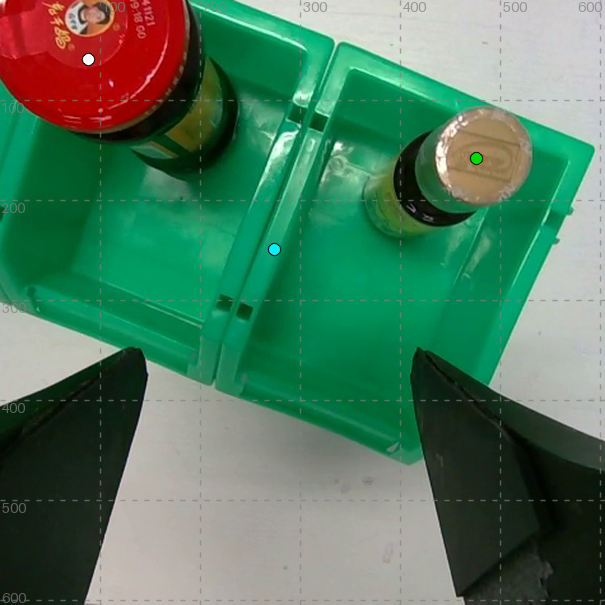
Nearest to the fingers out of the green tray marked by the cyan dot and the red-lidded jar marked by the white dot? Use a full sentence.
Comparing distances from the fingertips to the green tray marked by the cyan dot and to the red-lidded jar marked by the white dot, the shorter one belongs to the green tray.

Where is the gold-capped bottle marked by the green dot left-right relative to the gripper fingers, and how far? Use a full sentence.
The arm's lateral step to align the jaws with the gold-capped bottle marked by the green dot is 0.057 m right.

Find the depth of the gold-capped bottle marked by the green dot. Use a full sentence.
In camera coordinates, the gold-capped bottle marked by the green dot has a depth of 0.141 m.

